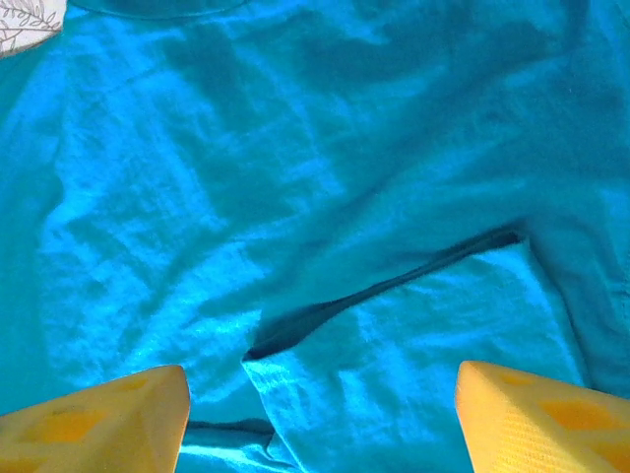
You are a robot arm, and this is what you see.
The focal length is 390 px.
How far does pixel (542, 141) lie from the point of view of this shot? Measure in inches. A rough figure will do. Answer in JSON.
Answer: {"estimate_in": 6}
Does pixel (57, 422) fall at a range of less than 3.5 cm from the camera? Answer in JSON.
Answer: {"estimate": false}
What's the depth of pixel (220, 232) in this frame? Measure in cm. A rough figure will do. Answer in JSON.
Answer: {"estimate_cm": 20}
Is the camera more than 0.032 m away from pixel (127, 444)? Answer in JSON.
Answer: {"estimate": true}
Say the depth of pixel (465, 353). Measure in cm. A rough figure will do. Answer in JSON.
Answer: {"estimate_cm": 18}
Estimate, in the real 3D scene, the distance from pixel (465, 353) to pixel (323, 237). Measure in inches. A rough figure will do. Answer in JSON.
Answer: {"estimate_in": 3}
